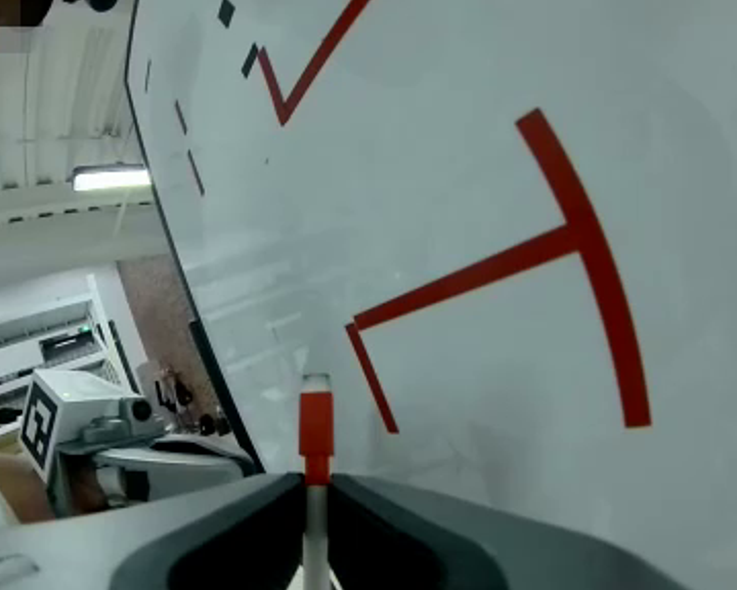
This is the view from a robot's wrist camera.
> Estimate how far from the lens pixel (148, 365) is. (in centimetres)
Roughly 446.4 centimetres
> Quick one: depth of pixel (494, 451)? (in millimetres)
Roughly 146 millimetres
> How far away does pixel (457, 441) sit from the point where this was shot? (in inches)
Roughly 6.3 inches
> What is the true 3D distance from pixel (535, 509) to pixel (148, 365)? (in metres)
Roughly 5.938 metres
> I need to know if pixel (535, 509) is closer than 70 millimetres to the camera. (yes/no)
No
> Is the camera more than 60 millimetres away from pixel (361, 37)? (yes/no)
Yes
